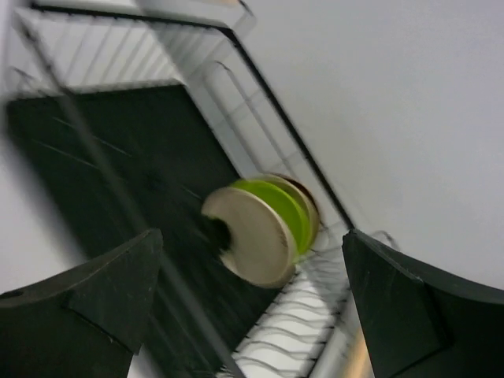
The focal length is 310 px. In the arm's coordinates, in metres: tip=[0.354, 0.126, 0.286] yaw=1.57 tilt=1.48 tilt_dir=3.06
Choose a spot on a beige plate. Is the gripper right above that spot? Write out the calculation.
Beige plate: pixel (260, 256)
Where the gripper would land: (77, 327)
Error right in the image: about 0.193 m
Error up in the image: about 0.107 m
Image right, in the arm's axes = (cos(yaw), sin(yaw)) = (cos(1.57), sin(1.57)) = (0.001, 1.000)
Image up, in the arm's axes = (-sin(yaw), cos(yaw)) = (-1.000, 0.001)
Move = error right * image right + error up * image up = 0.193 * (0.001, 1.000) + 0.107 * (-1.000, 0.001) = (-0.107, 0.193) m
Goal = tip + move = (0.354, 0.126) + (-0.107, 0.193) = (0.247, 0.319) m
Distance to move = sqrt((-0.107)^2 + 0.193^2) = 0.221 m
Lined up (within 0.02 m)? 0.221 >= 0.02, so no
